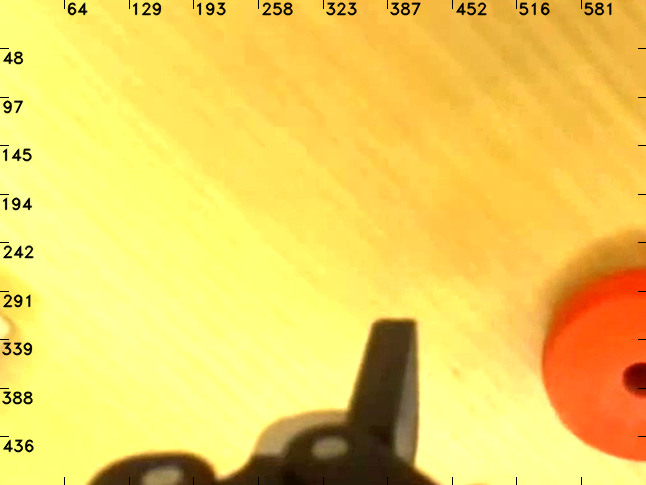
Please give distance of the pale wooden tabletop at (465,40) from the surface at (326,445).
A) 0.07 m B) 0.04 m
A)
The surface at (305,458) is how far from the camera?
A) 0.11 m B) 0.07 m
A)
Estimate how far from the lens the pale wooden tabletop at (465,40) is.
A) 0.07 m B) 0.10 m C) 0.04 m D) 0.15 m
D)
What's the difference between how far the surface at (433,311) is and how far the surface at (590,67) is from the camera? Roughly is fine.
0.03 m
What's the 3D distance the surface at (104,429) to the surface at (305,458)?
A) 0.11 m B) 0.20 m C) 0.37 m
A)
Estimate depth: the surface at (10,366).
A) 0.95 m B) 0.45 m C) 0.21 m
C)
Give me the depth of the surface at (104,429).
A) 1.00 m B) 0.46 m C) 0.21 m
C)
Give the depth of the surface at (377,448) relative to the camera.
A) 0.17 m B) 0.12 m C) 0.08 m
B)
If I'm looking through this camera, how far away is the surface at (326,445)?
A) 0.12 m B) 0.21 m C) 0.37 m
A)
